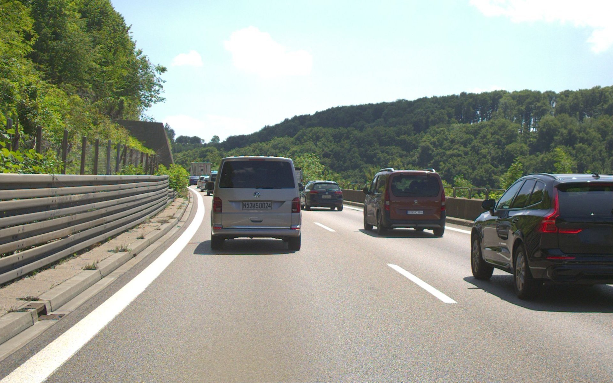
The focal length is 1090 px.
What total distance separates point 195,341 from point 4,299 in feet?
10.1

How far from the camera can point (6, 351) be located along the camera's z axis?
31.3ft

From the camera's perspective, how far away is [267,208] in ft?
70.9

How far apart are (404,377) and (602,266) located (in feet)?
16.3

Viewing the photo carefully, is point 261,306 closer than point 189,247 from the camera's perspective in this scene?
Yes

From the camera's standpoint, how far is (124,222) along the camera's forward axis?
23.6 meters

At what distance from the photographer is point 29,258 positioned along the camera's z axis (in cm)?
1388

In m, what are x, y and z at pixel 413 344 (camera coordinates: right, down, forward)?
(1.01, 1.43, 10.05)

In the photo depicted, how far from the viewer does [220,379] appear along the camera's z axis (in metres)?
8.22

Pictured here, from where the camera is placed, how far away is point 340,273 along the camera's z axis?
17.5 metres

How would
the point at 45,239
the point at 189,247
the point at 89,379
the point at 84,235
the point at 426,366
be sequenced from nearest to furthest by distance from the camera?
the point at 89,379 < the point at 426,366 < the point at 45,239 < the point at 84,235 < the point at 189,247

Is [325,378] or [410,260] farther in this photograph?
[410,260]

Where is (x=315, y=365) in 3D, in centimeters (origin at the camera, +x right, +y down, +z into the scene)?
(9, 144, 890)

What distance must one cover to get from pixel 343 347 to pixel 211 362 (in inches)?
54.0

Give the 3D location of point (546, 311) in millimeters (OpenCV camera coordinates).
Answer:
(2829, 1445, 12788)

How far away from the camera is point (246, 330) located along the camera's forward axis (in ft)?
35.7

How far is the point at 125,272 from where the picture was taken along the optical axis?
57.1 ft

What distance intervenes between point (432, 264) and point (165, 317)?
28.9 feet

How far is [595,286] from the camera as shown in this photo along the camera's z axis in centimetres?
1259

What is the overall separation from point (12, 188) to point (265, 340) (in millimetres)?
4556

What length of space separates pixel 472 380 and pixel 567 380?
75 centimetres

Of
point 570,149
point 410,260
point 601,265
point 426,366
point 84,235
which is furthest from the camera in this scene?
point 570,149

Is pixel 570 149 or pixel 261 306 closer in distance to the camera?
pixel 261 306
